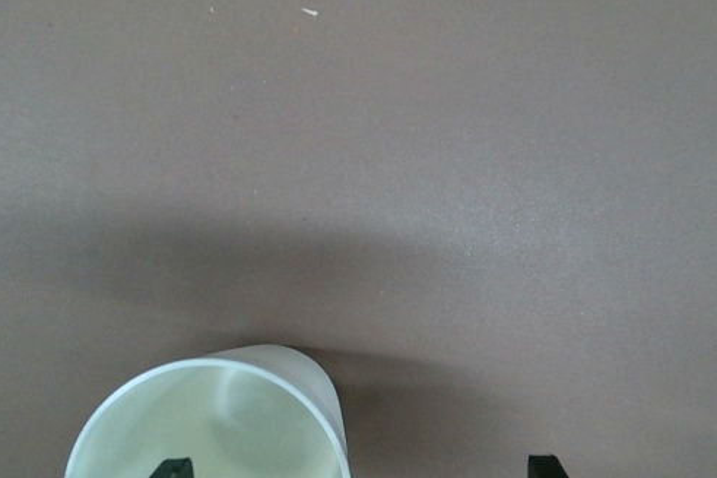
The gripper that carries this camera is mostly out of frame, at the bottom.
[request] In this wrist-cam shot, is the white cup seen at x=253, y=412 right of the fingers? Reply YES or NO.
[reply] NO
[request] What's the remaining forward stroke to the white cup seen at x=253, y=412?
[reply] 6.2 centimetres or so.
